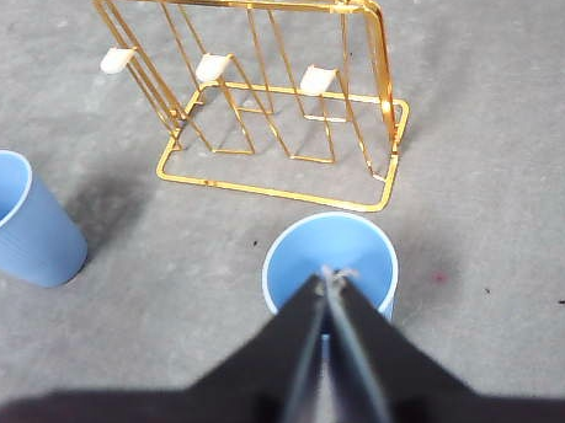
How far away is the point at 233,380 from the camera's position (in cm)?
8.4

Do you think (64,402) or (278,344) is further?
(278,344)

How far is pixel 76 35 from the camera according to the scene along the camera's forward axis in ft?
2.276

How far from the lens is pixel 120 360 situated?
18.03 inches

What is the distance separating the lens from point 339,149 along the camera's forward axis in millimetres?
516

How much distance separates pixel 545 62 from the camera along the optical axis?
51.3cm

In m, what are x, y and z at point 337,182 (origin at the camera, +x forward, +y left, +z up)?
(0.498, -0.050, 0.026)

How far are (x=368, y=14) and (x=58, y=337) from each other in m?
0.356

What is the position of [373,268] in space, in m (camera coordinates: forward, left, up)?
(0.379, -0.062, -0.039)

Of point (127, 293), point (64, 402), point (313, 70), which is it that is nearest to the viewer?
point (64, 402)

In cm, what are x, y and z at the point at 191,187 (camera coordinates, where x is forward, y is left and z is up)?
(53.2, 8.5, 2.3)

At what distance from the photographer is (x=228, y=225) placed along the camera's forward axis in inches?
19.72

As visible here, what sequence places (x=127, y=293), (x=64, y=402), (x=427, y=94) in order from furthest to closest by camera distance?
(x=427, y=94), (x=127, y=293), (x=64, y=402)

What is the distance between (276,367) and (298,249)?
11.75 inches

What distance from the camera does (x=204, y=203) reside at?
519 millimetres

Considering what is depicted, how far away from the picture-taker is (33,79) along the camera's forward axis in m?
0.666

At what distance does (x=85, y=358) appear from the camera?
0.466m

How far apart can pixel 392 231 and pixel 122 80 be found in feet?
1.185

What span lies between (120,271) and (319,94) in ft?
0.822

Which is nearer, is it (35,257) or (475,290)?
(475,290)

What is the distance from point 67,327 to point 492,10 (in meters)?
0.512

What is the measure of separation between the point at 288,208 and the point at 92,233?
183mm

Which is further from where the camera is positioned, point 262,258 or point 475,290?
point 262,258
